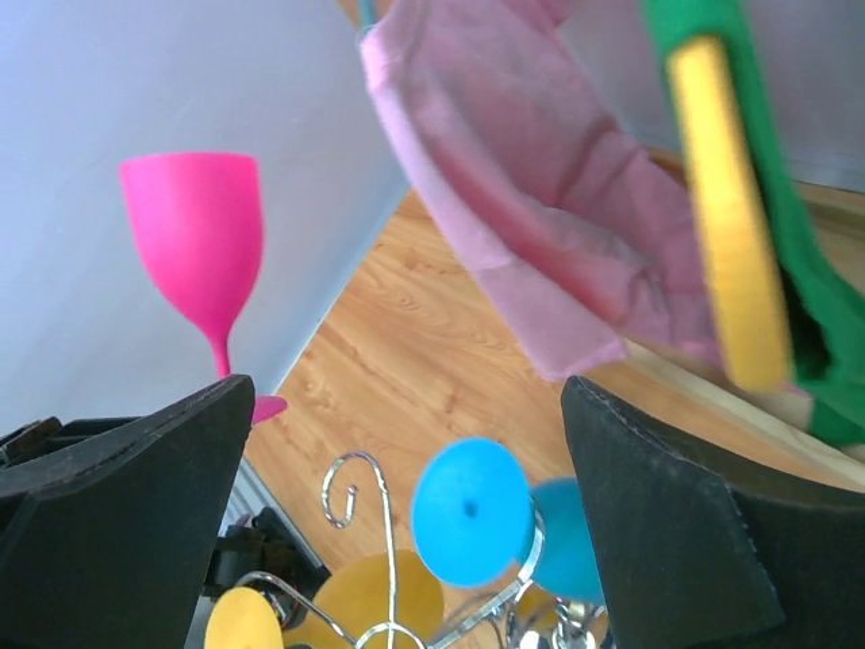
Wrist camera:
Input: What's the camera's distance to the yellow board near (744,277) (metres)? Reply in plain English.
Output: Along the camera's viewing axis, the yellow board near (744,277) is 0.141 m out.
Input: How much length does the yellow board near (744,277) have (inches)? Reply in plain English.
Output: The actual length of the yellow board near (744,277) is close to 4.1 in.
